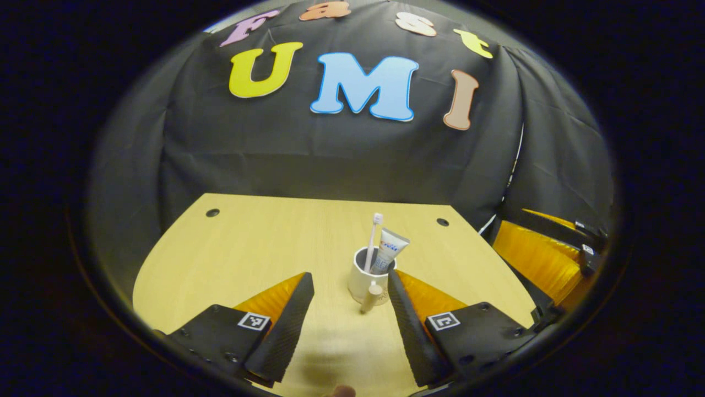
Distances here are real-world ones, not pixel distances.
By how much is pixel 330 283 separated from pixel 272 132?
0.610m

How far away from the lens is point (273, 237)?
0.471 metres

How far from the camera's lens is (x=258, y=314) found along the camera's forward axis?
0.073 metres

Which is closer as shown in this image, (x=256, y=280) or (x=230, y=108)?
(x=256, y=280)

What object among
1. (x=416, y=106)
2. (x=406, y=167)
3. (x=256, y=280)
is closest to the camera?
(x=256, y=280)

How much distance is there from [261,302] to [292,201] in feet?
2.072

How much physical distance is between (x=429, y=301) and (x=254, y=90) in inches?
30.97

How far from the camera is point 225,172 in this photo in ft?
2.024

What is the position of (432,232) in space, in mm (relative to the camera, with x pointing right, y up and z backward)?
(299, -123, -609)

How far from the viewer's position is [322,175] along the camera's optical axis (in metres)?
0.693

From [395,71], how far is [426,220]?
0.704 metres

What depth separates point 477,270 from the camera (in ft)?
1.394

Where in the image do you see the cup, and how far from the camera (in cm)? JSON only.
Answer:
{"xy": [365, 278], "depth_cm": 27.7}

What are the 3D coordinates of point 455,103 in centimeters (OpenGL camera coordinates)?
(44.1, 48.5, -54.1)

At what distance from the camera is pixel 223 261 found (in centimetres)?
34.4

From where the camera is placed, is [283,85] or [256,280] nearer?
[256,280]

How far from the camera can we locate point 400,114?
0.591 meters

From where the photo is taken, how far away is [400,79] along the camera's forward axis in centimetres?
50.6
